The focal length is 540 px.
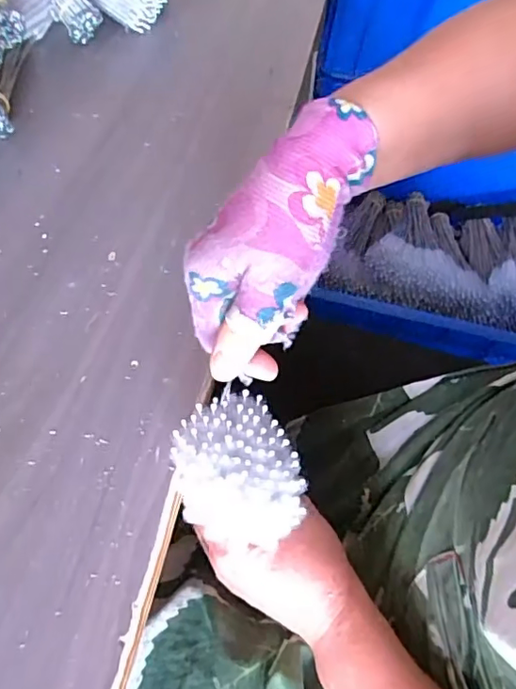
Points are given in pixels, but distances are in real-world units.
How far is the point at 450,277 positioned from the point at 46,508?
0.67 metres

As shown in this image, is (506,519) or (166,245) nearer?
(506,519)

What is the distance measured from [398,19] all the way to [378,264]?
1.230 ft

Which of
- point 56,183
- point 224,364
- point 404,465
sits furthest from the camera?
point 56,183

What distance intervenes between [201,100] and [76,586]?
0.45 metres

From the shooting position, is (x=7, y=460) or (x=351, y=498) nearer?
(x=7, y=460)

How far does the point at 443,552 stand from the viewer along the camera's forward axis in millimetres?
318

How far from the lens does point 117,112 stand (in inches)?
19.64

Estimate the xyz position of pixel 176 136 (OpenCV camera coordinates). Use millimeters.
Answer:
(-78, -198, 497)

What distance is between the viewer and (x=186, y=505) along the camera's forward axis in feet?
0.94

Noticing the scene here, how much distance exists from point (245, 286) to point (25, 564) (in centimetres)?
18.0

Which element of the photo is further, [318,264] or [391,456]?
[391,456]

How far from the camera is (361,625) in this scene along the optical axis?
29.6 centimetres

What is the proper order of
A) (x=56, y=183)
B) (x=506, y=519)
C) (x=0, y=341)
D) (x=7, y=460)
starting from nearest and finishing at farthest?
(x=506, y=519) < (x=7, y=460) < (x=0, y=341) < (x=56, y=183)

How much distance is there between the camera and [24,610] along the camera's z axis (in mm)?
259

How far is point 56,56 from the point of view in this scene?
0.56m

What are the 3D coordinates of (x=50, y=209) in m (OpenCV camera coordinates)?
(-0.170, -0.111, 0.422)

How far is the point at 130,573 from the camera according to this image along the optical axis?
27.7cm

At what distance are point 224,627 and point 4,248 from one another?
1.003ft

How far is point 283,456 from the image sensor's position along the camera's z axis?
297 millimetres

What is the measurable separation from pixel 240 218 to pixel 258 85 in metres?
0.38

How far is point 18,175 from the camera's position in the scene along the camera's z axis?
1.443 feet

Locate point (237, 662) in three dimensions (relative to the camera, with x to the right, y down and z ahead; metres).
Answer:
(-0.013, 0.189, 0.328)
